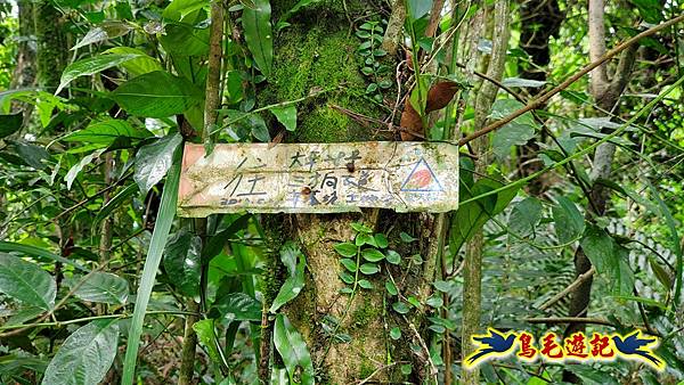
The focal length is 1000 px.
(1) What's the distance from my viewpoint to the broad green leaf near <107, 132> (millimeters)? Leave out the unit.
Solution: 1235
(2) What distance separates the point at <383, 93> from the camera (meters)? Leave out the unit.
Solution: 1.166
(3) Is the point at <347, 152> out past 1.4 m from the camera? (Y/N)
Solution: N
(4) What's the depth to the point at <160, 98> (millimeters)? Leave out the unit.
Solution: 1172
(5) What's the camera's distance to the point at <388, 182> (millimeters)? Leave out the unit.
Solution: 1105
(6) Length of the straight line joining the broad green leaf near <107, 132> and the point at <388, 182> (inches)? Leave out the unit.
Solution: 14.6
